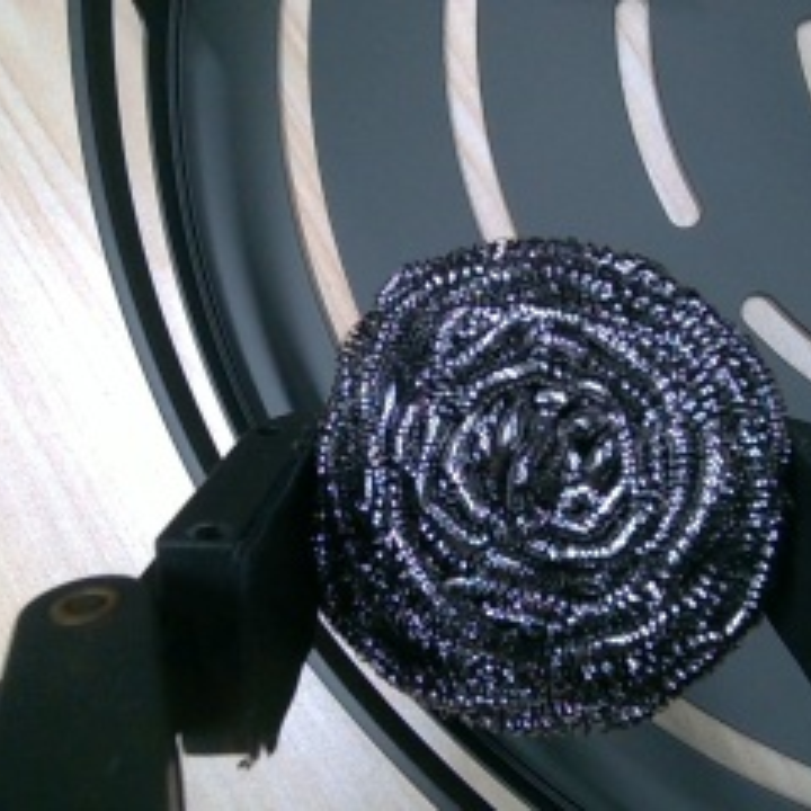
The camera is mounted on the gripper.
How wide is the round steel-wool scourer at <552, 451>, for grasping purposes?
about 1.8 inches
